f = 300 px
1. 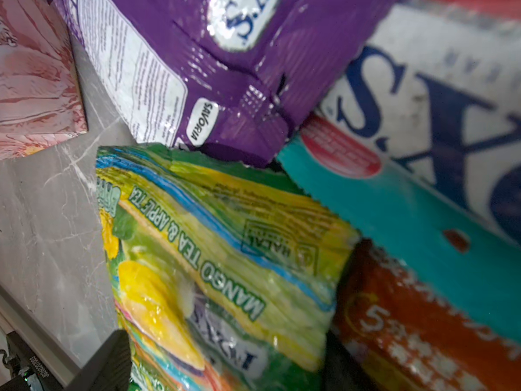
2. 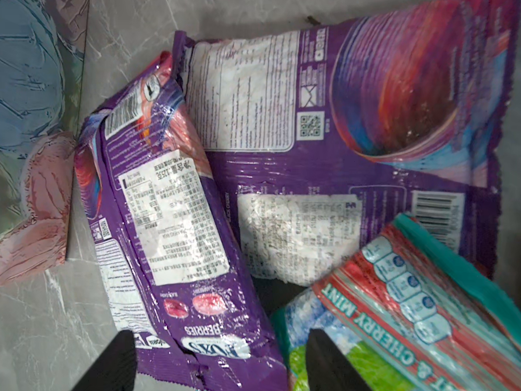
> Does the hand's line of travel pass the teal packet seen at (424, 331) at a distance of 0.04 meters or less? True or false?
False
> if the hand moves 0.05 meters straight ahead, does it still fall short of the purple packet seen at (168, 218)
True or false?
True
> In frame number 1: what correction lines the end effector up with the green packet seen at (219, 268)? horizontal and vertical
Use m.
0.001 meters to the right, 0.028 meters up
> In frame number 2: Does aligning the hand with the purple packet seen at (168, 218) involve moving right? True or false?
False
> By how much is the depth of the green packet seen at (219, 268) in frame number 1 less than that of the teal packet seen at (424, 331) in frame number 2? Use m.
0.034 meters
